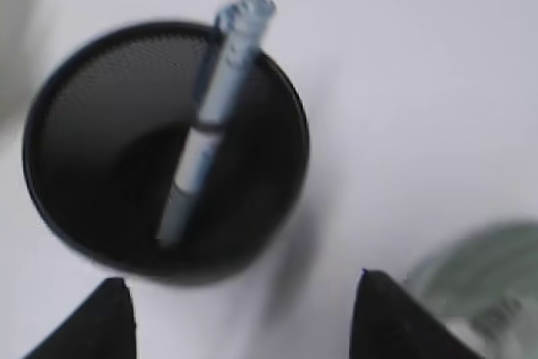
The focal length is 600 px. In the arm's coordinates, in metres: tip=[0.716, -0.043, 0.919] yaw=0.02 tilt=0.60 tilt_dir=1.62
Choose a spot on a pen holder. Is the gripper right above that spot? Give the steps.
Pen holder: at (109, 121)
Where the gripper would land: (248, 313)
Error right in the image ≈ -0.045 m
Error up in the image ≈ 0.064 m
Image right, in the arm's axes = (cos(yaw), sin(yaw)) = (cos(0.02), sin(0.02)) = (1.000, 0.020)
Image up, in the arm's axes = (-sin(yaw), cos(yaw)) = (-0.020, 1.000)
Move = error right · image right + error up · image up = -0.045 · (1.000, 0.020) + 0.064 · (-0.020, 1.000) = (-0.046, 0.063) m
Target = tip + move = (0.716, -0.043) + (-0.046, 0.063) = (0.670, 0.020) m
Distance to move = √((-0.046)² + 0.063²) = 0.078 m
Lined up (within 0.02 m)? 0.078 ≥ 0.02, so no
